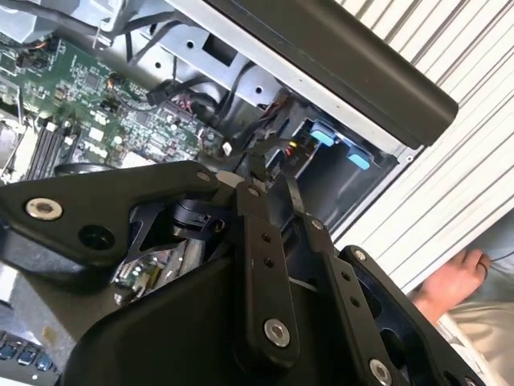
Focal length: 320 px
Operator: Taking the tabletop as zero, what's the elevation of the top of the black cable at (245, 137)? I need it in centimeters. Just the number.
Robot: 9.4
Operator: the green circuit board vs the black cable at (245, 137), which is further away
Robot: green circuit board
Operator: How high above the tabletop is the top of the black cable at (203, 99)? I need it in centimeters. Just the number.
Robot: 2.6
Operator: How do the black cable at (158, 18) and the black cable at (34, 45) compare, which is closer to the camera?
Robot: black cable at (158, 18)
